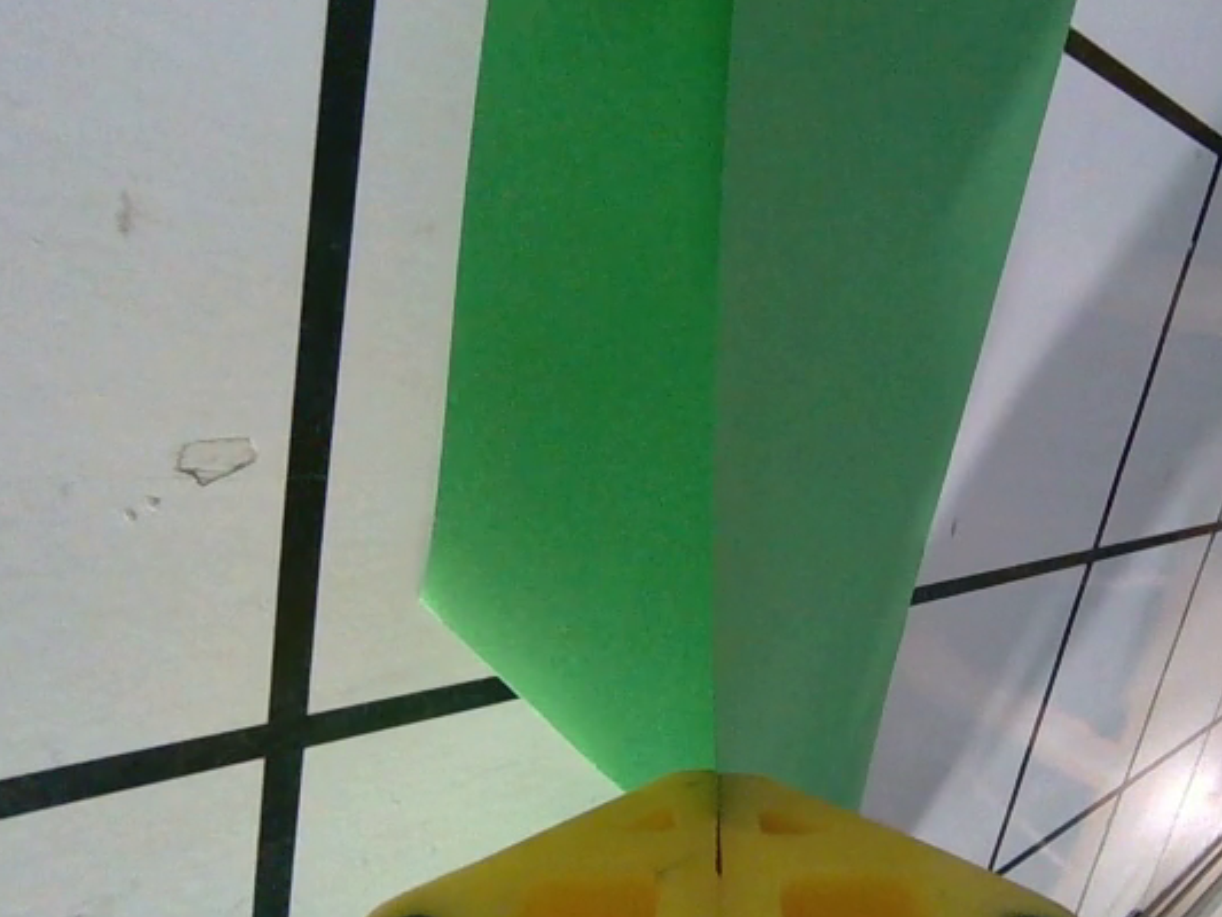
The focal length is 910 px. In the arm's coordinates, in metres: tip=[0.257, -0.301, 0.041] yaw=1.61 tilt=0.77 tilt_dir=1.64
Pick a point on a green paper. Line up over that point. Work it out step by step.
Green paper: pixel (748, 179)
Where the gripper would land: (576, 715)
Gap right in the picture ≈ 0.031 m
Gap up in the picture ≈ 0.058 m
Picture right, in the arm's axes = (cos(yaw), sin(yaw)) = (cos(1.61), sin(1.61)) = (-0.039, 0.999)
Picture up, in the arm's axes = (-sin(yaw), cos(yaw)) = (-0.999, -0.039)
Move = gap right × picture right + gap up × picture up = 0.031 × (-0.039, 0.999) + 0.058 × (-0.999, -0.039) = (-0.059, 0.029) m
New position = tip + move = (0.257, -0.301) + (-0.059, 0.029) = (0.198, -0.272) m
Distance to move = √((-0.059)² + 0.029²) = 0.066 m
Lined up before the move (within 0.02 m)? 0.066 ≥ 0.02, so no
